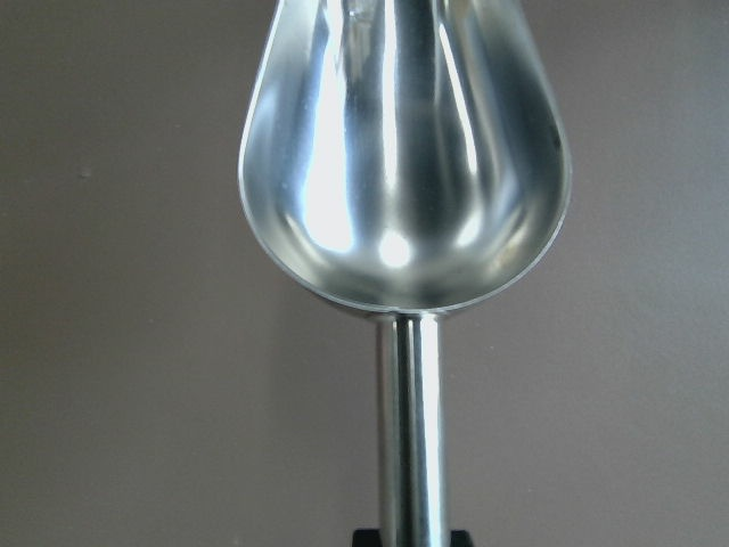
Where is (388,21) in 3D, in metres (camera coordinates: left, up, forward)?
(-0.007, 0.074, 0.155)

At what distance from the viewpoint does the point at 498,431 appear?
30.4cm

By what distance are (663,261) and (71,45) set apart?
0.373 meters

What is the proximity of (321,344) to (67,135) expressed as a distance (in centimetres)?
19.6

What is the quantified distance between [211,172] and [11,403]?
17.9 centimetres

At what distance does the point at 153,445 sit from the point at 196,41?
0.239 m

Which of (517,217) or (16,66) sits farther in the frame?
(16,66)

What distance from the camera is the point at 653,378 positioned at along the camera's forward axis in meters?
0.304

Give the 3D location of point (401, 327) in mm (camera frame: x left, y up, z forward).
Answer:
(-8, -12, 116)

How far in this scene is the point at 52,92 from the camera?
1.029 feet

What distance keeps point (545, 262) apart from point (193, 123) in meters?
0.222

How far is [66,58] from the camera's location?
314 mm

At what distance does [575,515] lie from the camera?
302mm

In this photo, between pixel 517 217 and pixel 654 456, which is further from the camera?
pixel 654 456

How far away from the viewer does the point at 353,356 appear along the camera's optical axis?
30.7 cm

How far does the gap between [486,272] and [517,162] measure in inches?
1.37

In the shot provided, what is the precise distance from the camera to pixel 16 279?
0.311 meters

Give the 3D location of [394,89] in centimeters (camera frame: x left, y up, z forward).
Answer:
(-0.8, 5.3, 15.3)

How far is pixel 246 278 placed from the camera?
12.16 inches

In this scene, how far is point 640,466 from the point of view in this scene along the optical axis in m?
0.302

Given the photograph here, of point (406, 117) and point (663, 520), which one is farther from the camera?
point (663, 520)
